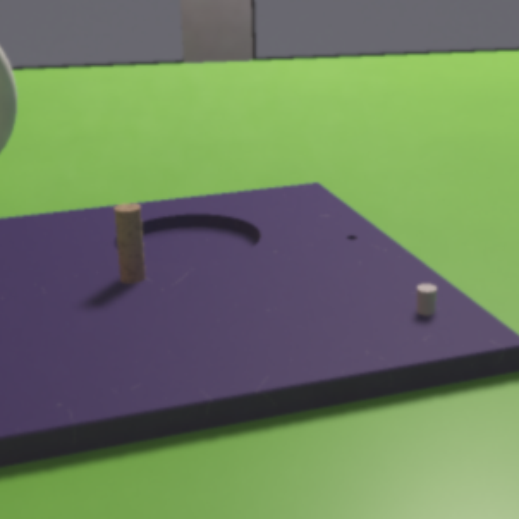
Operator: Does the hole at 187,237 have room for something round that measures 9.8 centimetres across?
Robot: nope
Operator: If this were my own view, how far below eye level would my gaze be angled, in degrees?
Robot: 21°
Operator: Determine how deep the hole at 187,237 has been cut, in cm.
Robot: 0.6 centimetres
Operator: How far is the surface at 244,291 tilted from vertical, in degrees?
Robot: 90°
